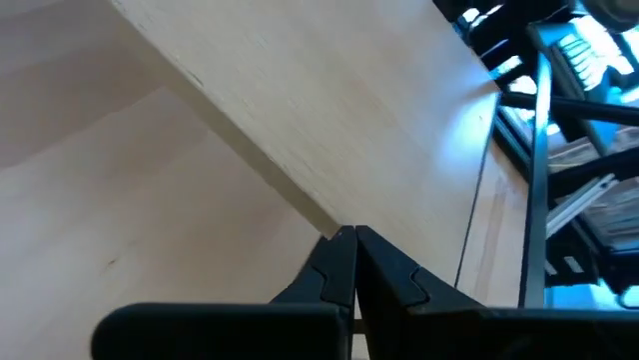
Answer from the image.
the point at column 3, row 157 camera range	17.8 centimeters.
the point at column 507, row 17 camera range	78.4 centimeters.
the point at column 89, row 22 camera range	23.0 centimeters.
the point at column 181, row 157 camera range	23.6 centimeters.
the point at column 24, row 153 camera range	18.4 centimeters.
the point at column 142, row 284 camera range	19.6 centimeters.
